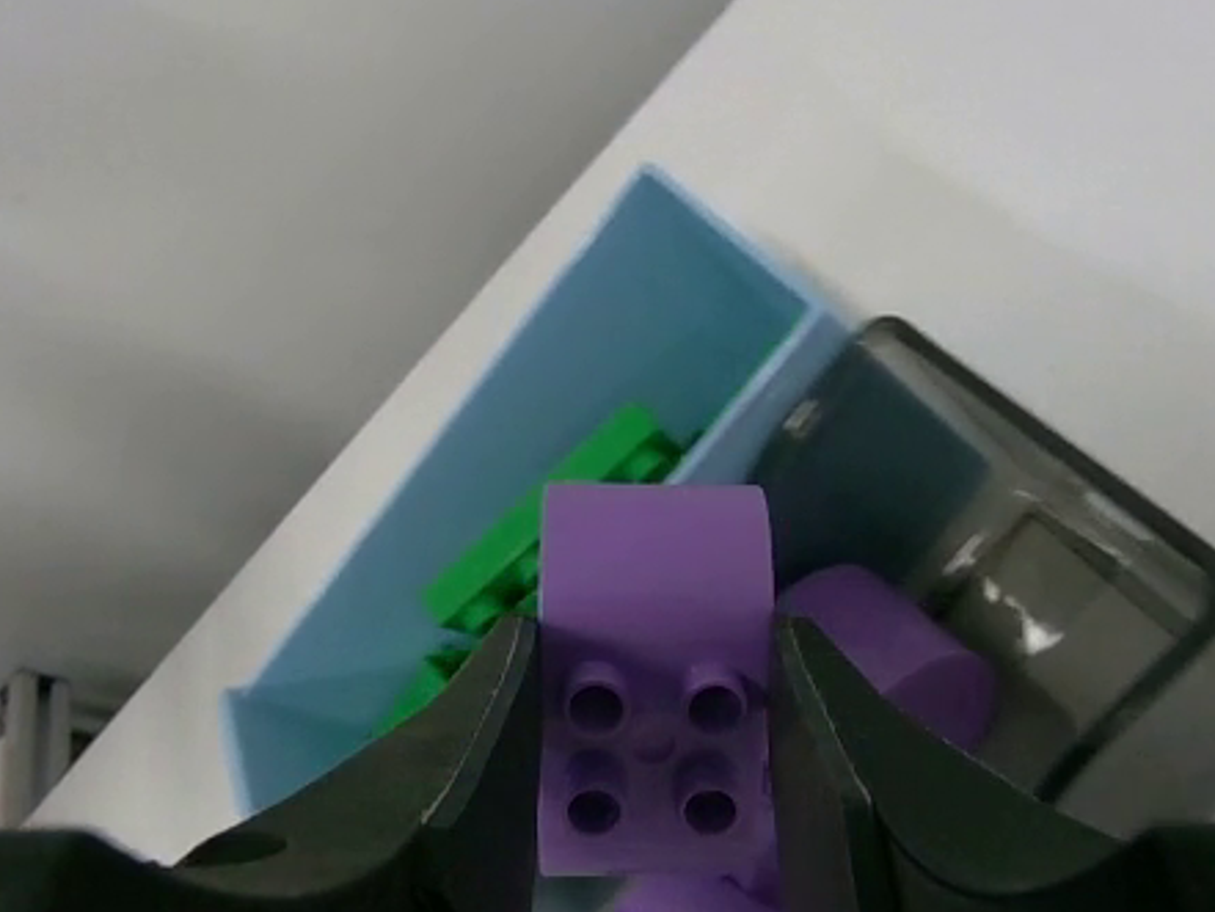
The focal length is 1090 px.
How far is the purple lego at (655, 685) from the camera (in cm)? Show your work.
Real span ≈ 5.5 cm
Endpoints: (653, 873), (658, 487)
Span in pixels = sqrt((658 - 653)^2 + (873 - 487)^2) = 386 px
Distance from the camera = focal length * real span / span in pixels = 1090 * 5.5 / 386 = 15.5 cm
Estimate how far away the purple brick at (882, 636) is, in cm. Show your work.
Real span ≈ 4.5 cm
Endpoints: (808, 576), (990, 724)
Span in pixels = sqrt((990 - 808)^2 + (724 - 576)^2) = 235 px
Distance from the camera = focal length * real span / span in pixels = 1090 * 4.5 / 235 = 20.9 cm
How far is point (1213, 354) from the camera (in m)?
0.215
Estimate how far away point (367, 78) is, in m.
0.442
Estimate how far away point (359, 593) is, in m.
0.265
